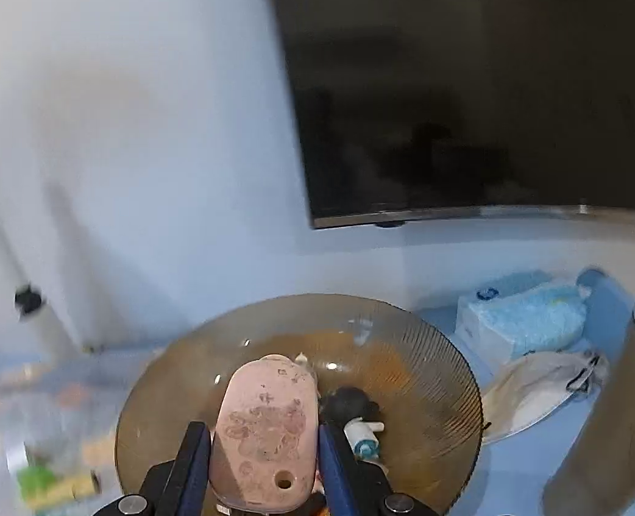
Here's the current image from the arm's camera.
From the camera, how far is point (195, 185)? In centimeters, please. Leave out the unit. 38.1
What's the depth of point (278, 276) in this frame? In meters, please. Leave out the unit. 0.430
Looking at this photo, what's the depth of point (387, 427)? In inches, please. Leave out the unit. 11.5
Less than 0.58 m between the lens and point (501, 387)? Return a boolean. True
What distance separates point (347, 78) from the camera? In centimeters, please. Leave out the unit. 25.0
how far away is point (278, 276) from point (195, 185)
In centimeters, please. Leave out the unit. 13.9
